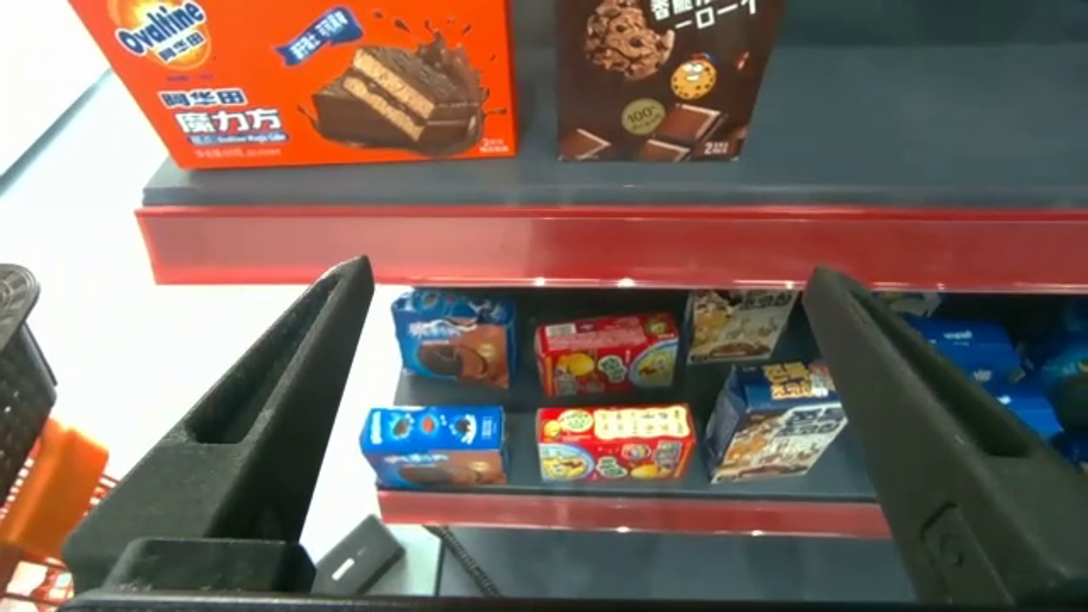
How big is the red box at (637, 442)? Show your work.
Actual span ≈ 14.7 cm
Endpoints: (539, 446), (694, 440)
Span in the image = √((694 − 539)² + (446 − 440)²) = 155 px
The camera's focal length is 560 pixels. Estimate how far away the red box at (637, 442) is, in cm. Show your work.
Distance = focal length × actual span ÷ span in the image = 560 × 14.7 ÷ 155 = 53.1 cm
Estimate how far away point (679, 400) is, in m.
0.643
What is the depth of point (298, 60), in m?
0.235
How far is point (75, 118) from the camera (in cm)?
185.5
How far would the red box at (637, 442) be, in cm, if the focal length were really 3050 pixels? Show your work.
Distance = focal length × actual span ÷ span in the image = 3050 × 14.7 ÷ 155 = 289.3 cm
